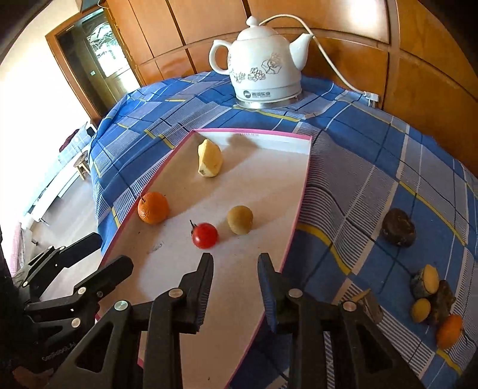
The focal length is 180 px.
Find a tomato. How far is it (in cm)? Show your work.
Location: (205, 232)
Endpoints: (191, 234), (217, 234)
Size in pixels = 217 - 191 = 26 px
True size ~ 2.6 cm
Distance = focal length * true size / size in pixels = 180 * 2.6 / 26 = 18.0 cm
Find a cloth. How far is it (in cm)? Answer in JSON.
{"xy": [372, 164], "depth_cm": 19.7}
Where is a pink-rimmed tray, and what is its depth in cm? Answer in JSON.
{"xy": [264, 169], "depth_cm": 22.6}
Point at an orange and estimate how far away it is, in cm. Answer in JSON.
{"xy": [153, 208], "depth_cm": 19.6}
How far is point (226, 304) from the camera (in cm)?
15.0
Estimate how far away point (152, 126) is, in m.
0.371
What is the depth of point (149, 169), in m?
0.298
